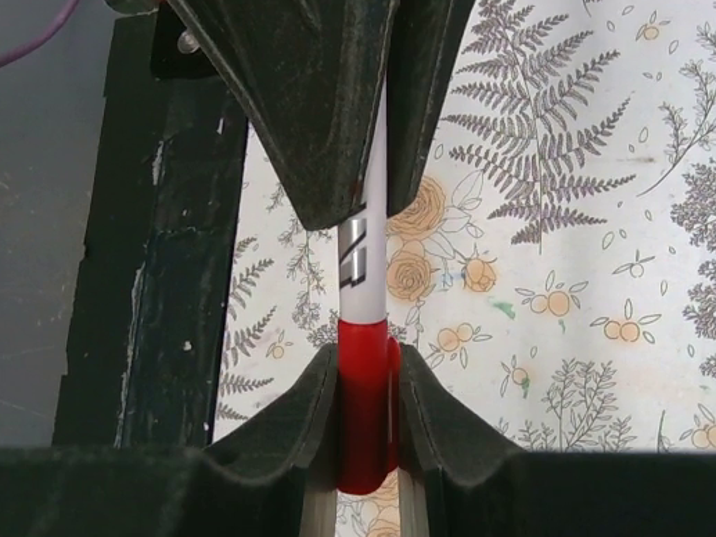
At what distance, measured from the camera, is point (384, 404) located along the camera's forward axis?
4.66 inches

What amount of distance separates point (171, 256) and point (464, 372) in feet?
0.68

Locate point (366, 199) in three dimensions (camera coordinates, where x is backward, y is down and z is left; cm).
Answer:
(-10.7, -1.3, -0.2)

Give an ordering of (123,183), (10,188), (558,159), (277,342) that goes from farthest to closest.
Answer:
1. (10,188)
2. (123,183)
3. (277,342)
4. (558,159)

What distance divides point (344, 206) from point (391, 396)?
46 mm

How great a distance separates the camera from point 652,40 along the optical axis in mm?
290

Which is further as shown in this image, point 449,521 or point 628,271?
point 628,271

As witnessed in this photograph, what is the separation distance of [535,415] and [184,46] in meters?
0.34

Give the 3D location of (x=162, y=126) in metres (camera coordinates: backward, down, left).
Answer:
(-0.389, -0.099, 0.137)

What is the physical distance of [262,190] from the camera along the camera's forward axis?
0.35 meters

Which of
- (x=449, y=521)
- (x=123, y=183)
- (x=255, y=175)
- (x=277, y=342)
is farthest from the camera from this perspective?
(x=123, y=183)

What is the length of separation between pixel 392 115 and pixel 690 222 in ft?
0.74

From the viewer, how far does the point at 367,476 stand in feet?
0.39

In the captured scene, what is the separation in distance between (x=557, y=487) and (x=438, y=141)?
0.987 ft

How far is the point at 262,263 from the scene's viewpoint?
0.34m

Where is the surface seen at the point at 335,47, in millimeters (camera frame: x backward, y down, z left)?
(-91, -37, 4)

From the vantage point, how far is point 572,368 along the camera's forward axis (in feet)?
0.89

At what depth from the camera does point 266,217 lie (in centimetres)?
34.5

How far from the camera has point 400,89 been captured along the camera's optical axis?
0.10 meters

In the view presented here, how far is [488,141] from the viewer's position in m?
0.31

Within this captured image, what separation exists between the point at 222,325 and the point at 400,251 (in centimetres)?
12.2

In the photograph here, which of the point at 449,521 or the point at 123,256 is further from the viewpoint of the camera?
the point at 123,256

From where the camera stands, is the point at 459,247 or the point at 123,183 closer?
the point at 459,247
